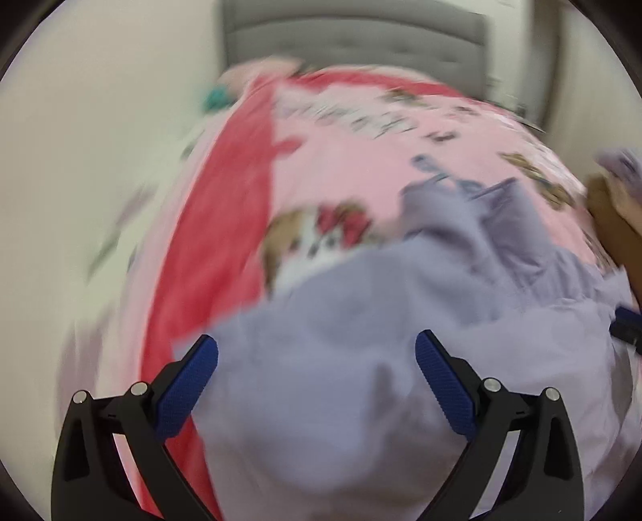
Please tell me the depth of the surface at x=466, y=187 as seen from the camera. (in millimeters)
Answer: Approx. 324 millimeters.
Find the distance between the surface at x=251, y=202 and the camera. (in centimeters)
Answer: Approx. 30.3 centimeters.
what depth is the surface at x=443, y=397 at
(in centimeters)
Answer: Approx. 7.8 centimeters.
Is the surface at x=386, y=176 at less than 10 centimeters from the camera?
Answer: No.
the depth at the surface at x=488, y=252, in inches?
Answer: Approx. 7.2 inches.
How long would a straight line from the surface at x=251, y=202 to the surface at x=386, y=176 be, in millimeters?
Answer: Approx. 194 millimeters.
